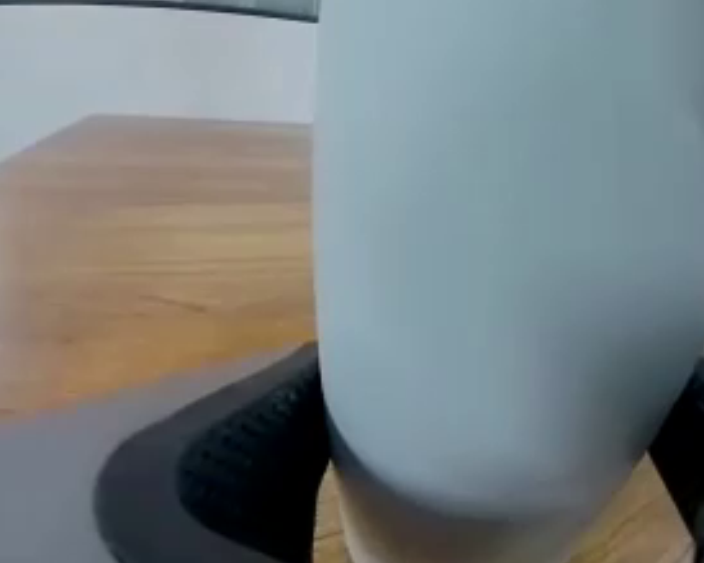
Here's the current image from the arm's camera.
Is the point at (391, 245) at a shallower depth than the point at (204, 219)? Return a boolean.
True
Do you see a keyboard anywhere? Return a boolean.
False
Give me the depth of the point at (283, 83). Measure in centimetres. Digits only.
81.5
